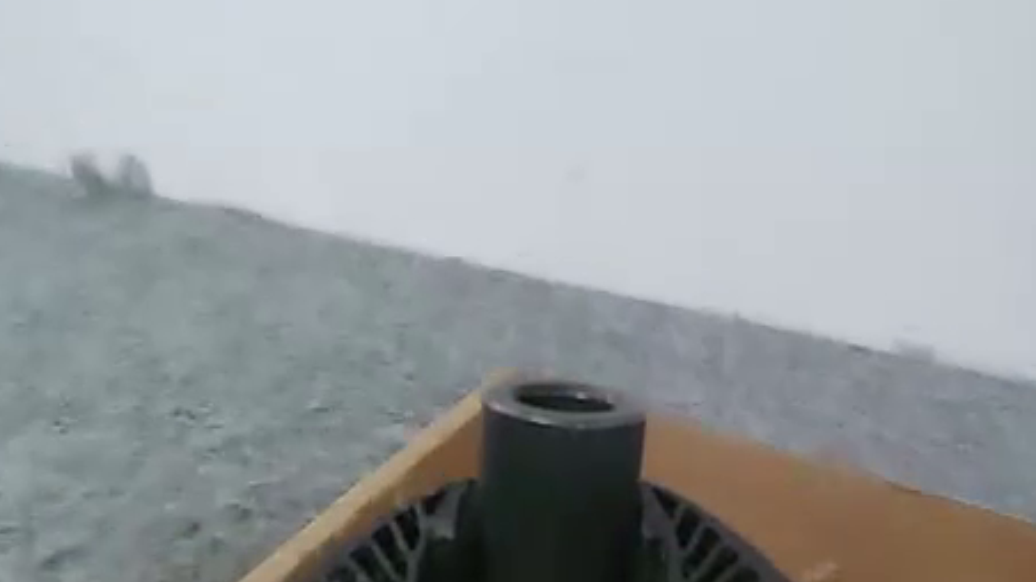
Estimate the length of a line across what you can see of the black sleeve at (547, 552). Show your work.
Real size ≈ 1.7 cm
Edge pixels: (481, 549), (636, 557)
Apparent size = √((636 − 481)² + (557 − 549)²) = 155 px
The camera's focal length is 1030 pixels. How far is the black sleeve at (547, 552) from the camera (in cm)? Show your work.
Distance = focal length × real size / apparent size = 1030 × 1.7 / 155 = 11.3 cm
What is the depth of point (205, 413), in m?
0.311
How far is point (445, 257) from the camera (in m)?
0.448
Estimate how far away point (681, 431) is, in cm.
24.6
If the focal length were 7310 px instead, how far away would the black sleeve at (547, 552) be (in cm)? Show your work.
Distance = focal length × real size / apparent size = 7310 × 1.7 / 155 = 80.2 cm
